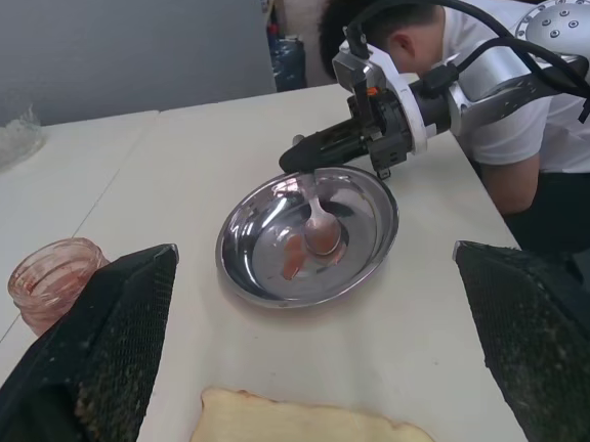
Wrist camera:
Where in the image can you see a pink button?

There isn't a pink button in this view.

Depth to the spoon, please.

Somewhere near 32.7 cm.

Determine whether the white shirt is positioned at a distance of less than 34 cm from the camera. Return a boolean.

false

